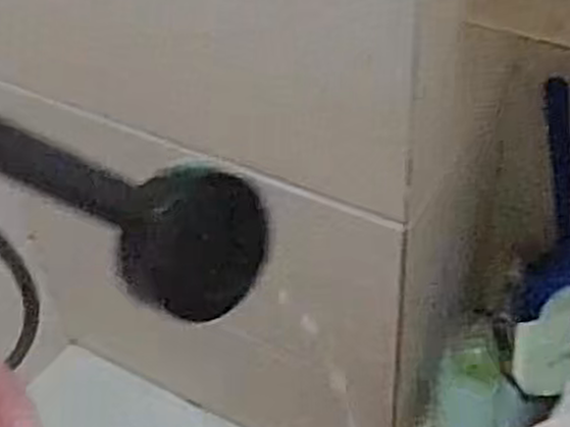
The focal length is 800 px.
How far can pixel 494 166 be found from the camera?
3.707 feet

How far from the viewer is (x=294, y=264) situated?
3.976 feet

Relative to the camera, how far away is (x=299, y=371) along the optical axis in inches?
48.00

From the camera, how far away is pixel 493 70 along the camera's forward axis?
1.057 metres

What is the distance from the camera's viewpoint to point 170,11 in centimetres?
94.4

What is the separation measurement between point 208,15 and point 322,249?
41.3cm

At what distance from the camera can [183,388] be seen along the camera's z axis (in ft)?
4.056

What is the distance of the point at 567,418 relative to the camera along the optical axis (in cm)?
62.3

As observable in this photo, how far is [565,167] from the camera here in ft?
3.371

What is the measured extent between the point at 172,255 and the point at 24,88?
58.4 centimetres

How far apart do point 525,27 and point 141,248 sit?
0.407 m

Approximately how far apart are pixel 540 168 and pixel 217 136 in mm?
441

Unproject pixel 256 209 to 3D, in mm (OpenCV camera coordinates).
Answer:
(-16, -3, 473)

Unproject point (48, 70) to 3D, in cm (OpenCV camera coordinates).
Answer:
(-27.8, -17.1, 95.7)

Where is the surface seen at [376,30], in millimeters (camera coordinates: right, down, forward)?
(102, -203, 857)

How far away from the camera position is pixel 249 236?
1.552ft
